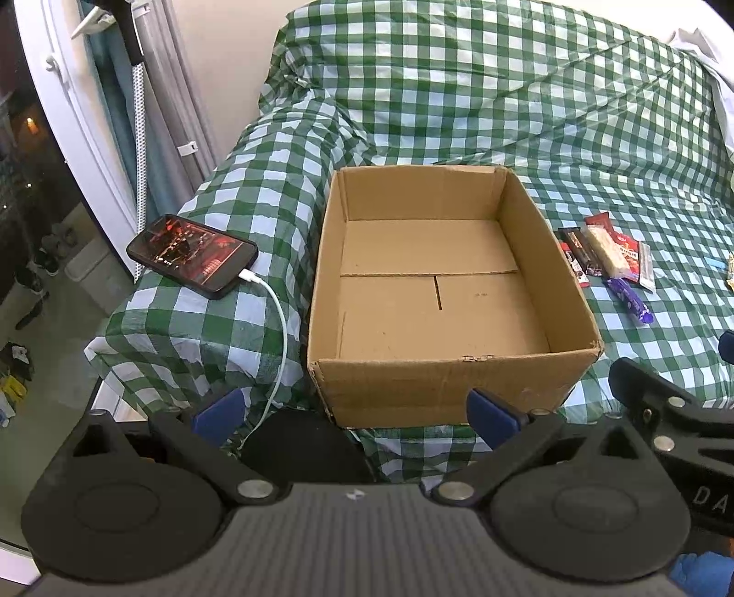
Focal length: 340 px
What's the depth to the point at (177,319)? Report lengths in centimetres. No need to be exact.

28 cm

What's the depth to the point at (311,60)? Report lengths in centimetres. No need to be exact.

62 cm

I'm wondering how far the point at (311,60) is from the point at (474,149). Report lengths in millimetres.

421 mm

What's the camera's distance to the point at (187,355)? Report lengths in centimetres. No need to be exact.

29 cm

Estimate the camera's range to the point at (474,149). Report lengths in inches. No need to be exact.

26 in

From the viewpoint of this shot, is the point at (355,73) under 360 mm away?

no

